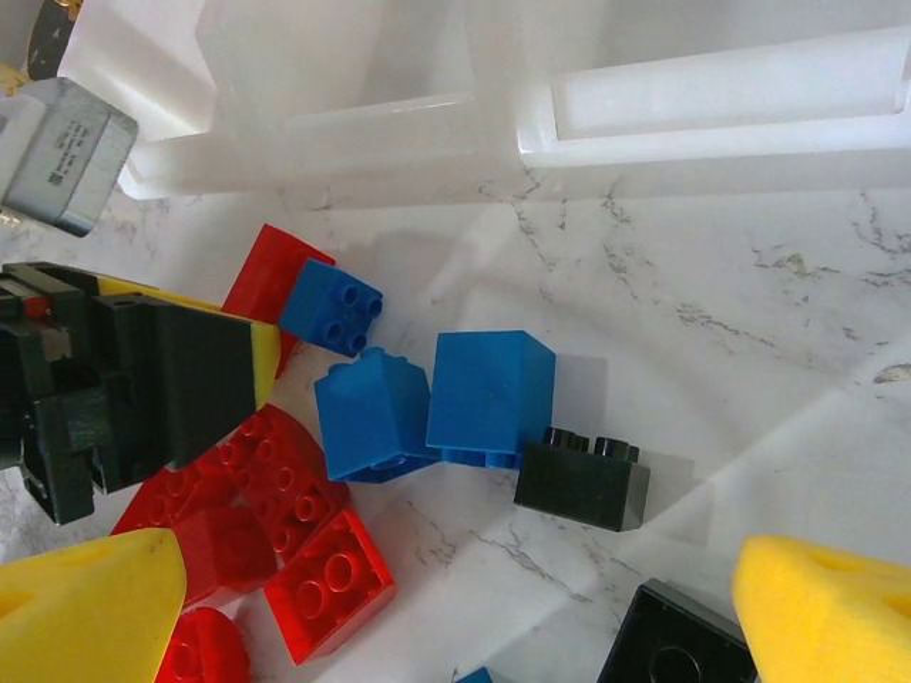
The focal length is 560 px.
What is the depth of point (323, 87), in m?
0.26
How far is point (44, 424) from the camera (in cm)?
15.6
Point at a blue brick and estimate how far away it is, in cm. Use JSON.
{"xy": [330, 312], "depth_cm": 22.4}
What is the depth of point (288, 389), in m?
0.26
